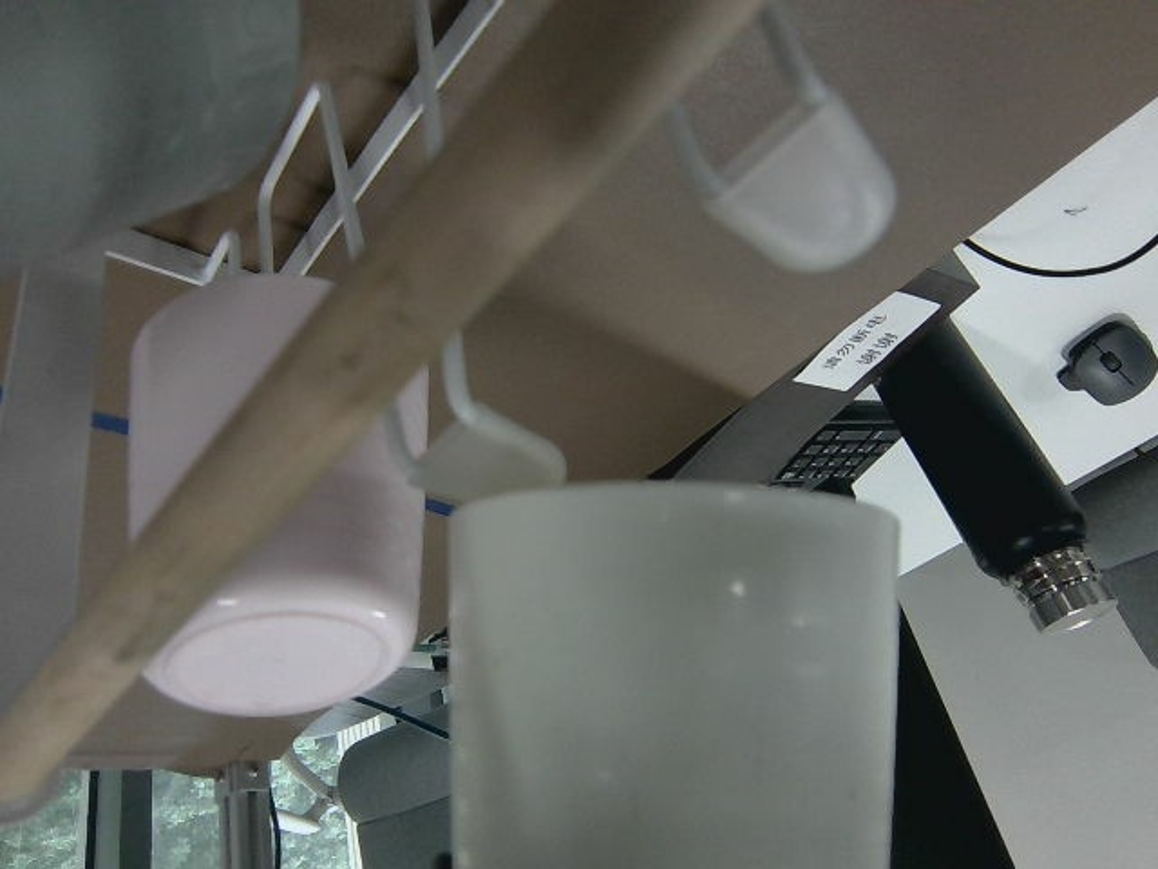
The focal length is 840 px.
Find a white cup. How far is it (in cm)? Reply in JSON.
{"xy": [673, 668], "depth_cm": 9.2}
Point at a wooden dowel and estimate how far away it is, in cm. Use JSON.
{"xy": [601, 64], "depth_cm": 7.0}
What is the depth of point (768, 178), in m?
0.107
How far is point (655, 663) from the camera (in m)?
0.092
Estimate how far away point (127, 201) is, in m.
0.120
